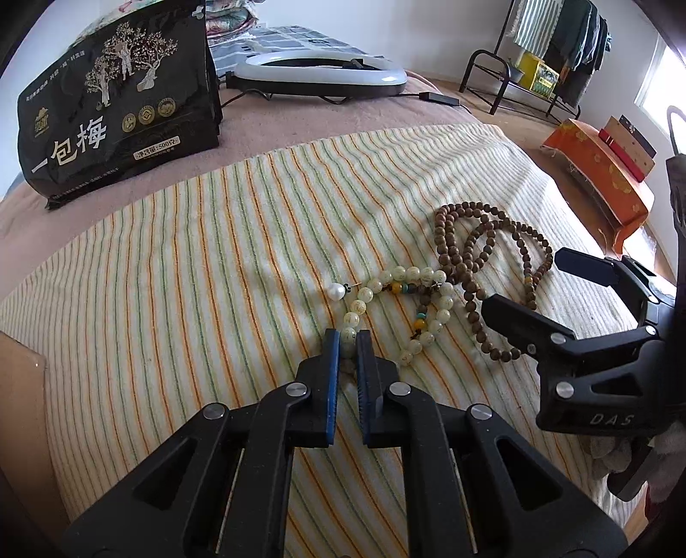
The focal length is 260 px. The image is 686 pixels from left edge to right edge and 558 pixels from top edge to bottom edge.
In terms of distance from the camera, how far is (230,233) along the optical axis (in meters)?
0.144

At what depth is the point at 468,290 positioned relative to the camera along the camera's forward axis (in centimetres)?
13.6

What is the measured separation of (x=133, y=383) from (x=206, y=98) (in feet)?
0.672

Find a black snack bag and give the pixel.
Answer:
(120, 99)

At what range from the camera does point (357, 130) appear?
0.227 meters

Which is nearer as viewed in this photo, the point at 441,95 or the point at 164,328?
the point at 164,328

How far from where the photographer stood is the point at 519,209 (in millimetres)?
192

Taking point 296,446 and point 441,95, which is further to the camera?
point 441,95

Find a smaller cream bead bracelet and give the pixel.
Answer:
(412, 296)

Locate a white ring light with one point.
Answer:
[320, 73]

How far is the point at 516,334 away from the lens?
10.1cm

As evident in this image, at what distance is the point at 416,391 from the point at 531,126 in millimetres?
2083

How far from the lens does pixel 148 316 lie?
0.367 feet

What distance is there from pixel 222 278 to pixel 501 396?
16.2 cm

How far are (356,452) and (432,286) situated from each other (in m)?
0.089

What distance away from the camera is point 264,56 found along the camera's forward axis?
0.313 metres

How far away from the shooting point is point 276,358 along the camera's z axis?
4.43 inches

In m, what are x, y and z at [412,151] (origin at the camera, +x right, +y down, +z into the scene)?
(0.060, -0.104, 0.210)

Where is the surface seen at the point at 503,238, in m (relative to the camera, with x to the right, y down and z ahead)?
(0.119, -0.024, 0.171)

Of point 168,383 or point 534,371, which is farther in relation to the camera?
point 534,371
